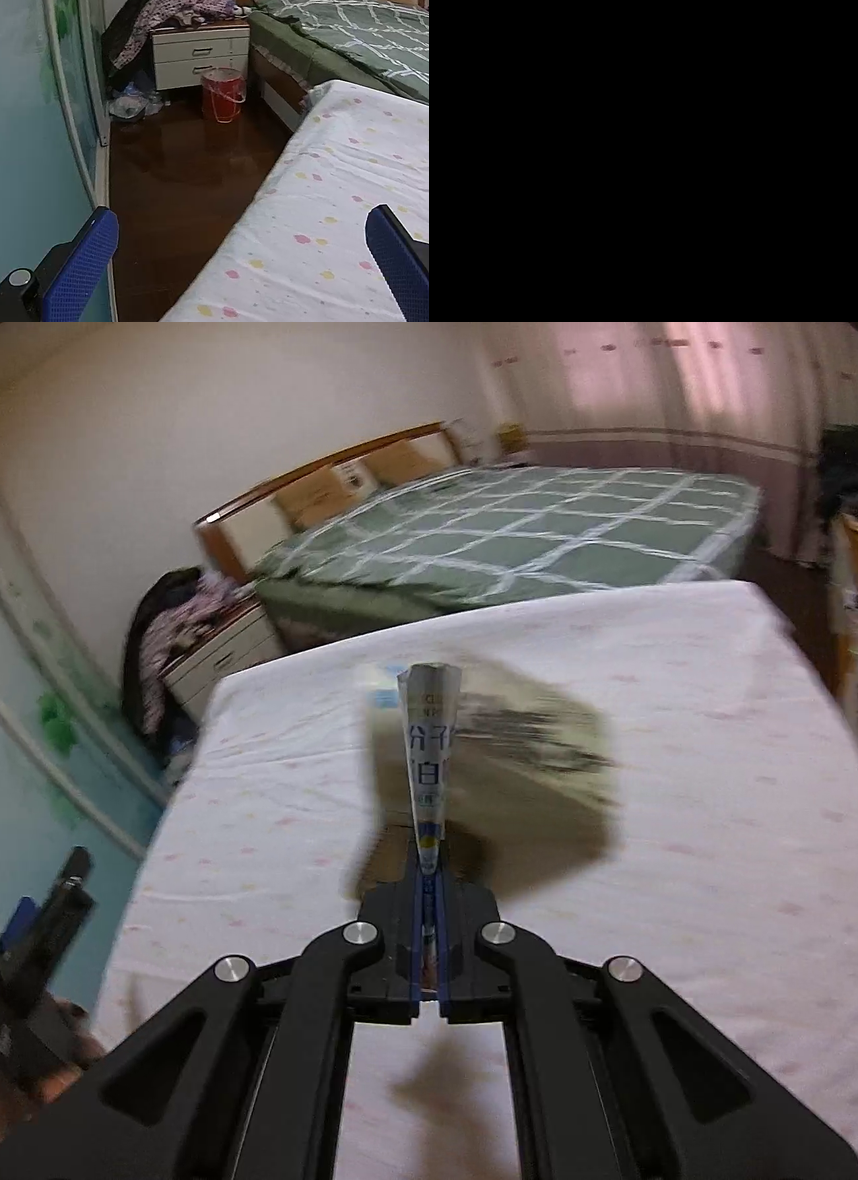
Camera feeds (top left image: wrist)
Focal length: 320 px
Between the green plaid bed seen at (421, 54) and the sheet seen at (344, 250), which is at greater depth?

The more distant is the green plaid bed.

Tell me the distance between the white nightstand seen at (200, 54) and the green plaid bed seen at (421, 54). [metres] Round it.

About 1.2 m.

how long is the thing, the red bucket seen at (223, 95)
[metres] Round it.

I'd say 0.3 m.

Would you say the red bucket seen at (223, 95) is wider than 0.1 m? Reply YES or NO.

YES

